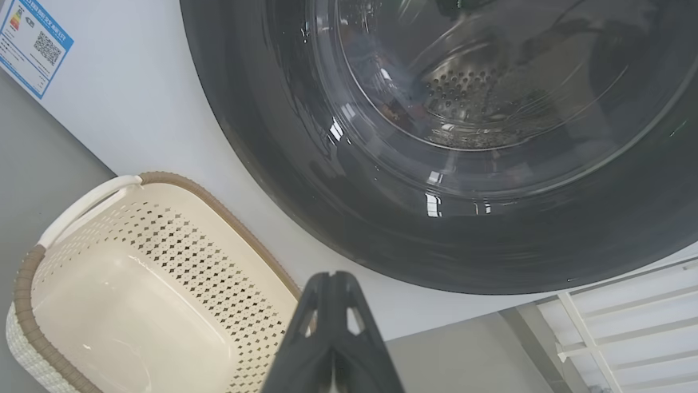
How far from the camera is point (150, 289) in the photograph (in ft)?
1.591

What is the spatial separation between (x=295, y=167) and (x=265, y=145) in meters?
0.033

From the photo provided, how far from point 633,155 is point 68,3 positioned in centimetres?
51.3

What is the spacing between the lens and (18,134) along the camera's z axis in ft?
1.399

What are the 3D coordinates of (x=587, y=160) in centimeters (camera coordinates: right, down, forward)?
(20.1, -3.1, 33.4)

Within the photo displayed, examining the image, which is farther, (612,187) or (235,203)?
(235,203)

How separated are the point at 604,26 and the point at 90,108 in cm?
49.1

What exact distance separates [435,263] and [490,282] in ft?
0.187

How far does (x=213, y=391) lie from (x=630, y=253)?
0.482m

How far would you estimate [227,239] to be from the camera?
1.515ft

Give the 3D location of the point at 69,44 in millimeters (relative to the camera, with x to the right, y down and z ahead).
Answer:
(-279, -152, 384)

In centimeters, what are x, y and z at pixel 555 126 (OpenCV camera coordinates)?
(17.8, -6.0, 34.2)

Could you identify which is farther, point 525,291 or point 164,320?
point 164,320

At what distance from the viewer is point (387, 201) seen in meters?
0.375

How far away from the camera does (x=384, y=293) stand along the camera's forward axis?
493 mm

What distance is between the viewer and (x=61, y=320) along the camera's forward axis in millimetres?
394

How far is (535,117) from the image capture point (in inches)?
13.69

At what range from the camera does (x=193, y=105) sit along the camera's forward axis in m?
0.394

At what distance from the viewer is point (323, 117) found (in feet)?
1.178

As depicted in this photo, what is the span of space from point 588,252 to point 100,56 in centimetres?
49.5
